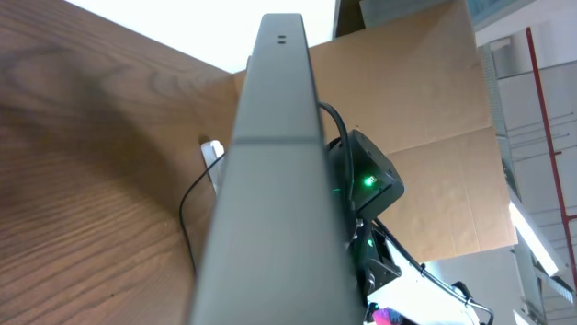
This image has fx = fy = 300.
**Depth of point <1, 29> from the viewer in millimeters?**
282

**Please give distance of point <547, 197> from point <454, 201>. (in millimeters)**
2639

**Which is nearer in depth, point <458, 48> or point <557, 92>?**
point <458, 48>

**distance from camera to point <391, 126> in millimeters?**
988

**Guess how far point <380, 206> is from the lens. (in millimeters)**
255

**distance camera point <547, 197>
(in millimeters)**
2800

**How much distance separates the camera from point <454, 201> in millimeters?**
1000

